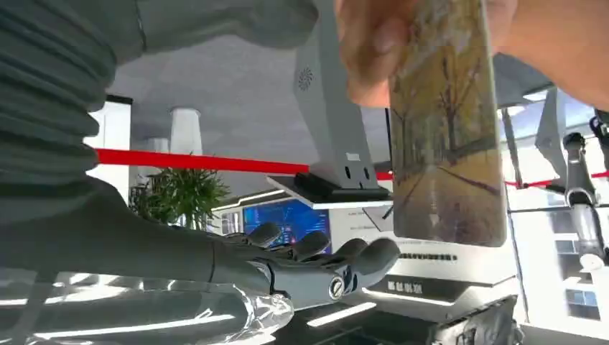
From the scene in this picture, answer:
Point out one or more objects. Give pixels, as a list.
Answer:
- card [445,136]

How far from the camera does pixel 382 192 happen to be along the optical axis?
122.4 cm

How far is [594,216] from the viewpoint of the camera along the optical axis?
1392mm
